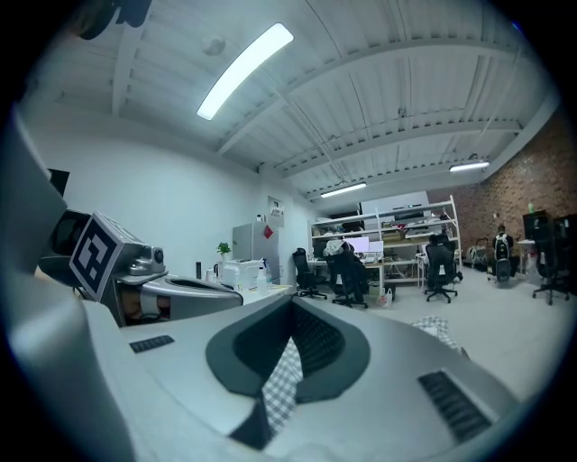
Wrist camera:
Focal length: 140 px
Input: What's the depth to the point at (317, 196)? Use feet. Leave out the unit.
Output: 13.1
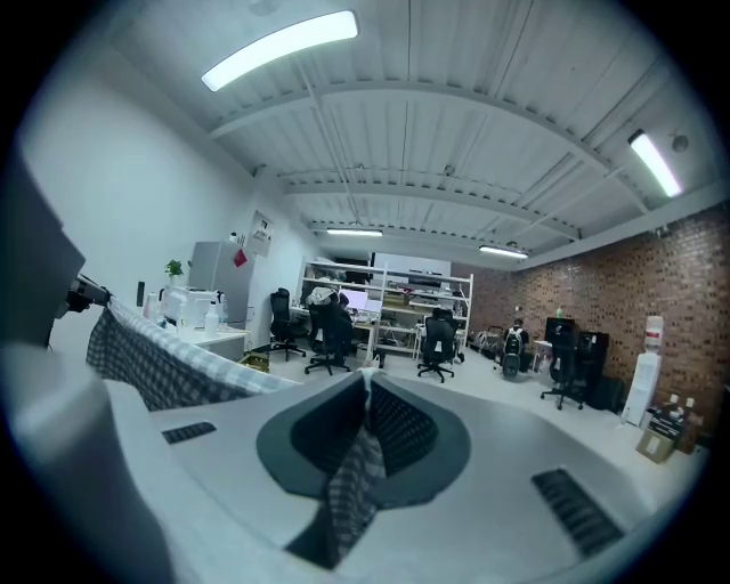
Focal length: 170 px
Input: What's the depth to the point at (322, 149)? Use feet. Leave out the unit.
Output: 5.6
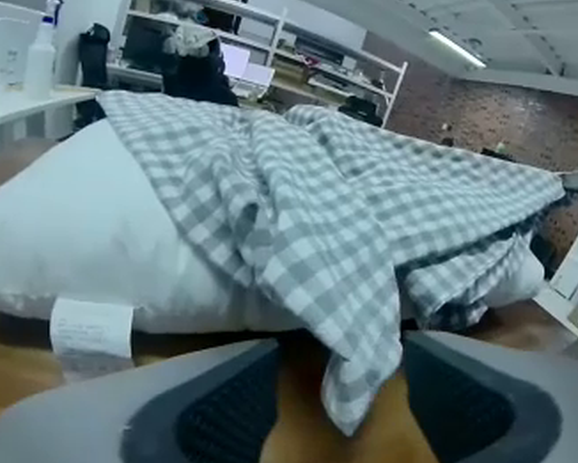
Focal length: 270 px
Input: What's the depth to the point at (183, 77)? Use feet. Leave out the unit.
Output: 5.6
